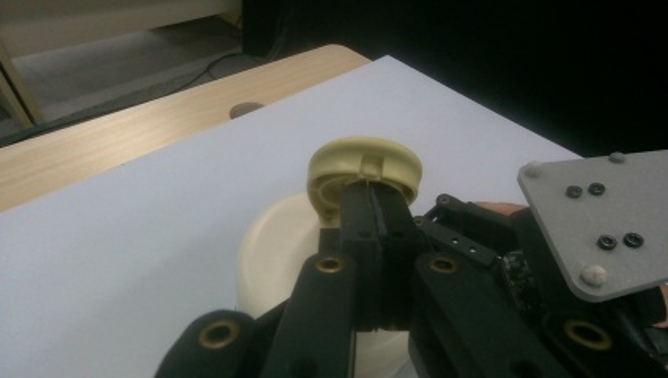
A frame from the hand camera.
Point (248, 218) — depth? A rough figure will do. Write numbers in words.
Twenty-seven centimetres.
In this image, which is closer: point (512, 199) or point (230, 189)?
Point (230, 189).
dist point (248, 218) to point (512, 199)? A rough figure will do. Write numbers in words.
Twenty-six centimetres.
